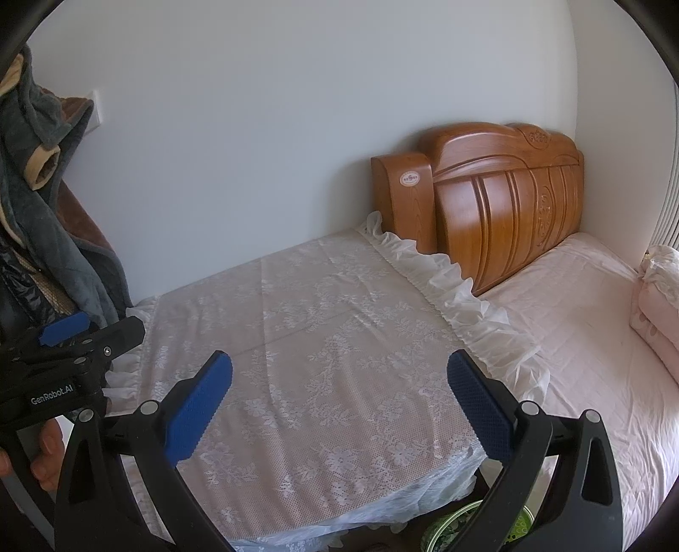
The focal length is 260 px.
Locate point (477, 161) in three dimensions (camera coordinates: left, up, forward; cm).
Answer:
(-40.0, 34.3, 62.3)

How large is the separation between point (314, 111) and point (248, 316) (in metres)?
0.469

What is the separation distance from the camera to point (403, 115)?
578mm

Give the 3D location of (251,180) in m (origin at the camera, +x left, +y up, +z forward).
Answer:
(0.200, 0.226, 0.543)

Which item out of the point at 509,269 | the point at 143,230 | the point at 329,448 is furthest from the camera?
the point at 509,269

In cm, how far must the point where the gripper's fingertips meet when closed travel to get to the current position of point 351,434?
22.2

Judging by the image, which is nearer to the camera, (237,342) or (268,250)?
(237,342)

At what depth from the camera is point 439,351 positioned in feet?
1.185

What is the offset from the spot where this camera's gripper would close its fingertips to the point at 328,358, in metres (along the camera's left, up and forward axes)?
(0.017, -0.082, 0.254)

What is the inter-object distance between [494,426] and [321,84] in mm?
651

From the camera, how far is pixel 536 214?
0.783 metres

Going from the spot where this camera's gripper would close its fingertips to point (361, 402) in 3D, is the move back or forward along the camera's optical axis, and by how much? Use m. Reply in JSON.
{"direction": "forward", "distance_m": 0.191}

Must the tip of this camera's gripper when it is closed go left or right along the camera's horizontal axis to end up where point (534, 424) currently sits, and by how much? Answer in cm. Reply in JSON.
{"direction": "right", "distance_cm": 5.9}

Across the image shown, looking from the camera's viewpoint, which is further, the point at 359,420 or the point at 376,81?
the point at 376,81

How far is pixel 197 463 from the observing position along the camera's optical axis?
254mm

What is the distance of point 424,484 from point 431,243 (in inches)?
22.62

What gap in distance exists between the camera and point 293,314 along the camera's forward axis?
1.523 ft

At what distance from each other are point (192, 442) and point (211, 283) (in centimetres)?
57.6

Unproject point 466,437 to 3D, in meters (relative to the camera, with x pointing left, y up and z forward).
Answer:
(-0.158, -0.195, 0.253)

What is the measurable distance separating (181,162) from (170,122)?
10.0 centimetres

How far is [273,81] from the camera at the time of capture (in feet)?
1.440

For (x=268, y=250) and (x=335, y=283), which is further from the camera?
(x=268, y=250)

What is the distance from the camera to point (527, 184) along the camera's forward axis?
72.4 centimetres

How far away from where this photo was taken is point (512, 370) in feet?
0.969

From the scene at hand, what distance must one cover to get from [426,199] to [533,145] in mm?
614

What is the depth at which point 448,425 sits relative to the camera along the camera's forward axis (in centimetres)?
27.2

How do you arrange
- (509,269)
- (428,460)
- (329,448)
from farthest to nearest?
(509,269) → (329,448) → (428,460)
